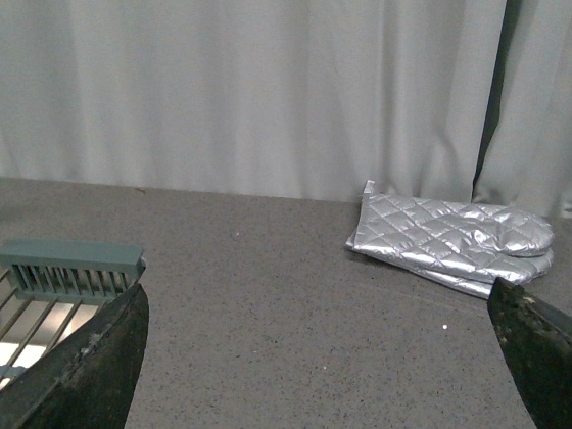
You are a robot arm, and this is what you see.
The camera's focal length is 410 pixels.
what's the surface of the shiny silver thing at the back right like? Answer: It's quilted with a diamond stitch pattern and looks crinkly.
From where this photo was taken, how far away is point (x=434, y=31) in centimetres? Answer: Approximately 53 cm.
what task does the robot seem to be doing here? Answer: Not clear, nothing visibly held
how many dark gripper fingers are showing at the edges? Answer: Two
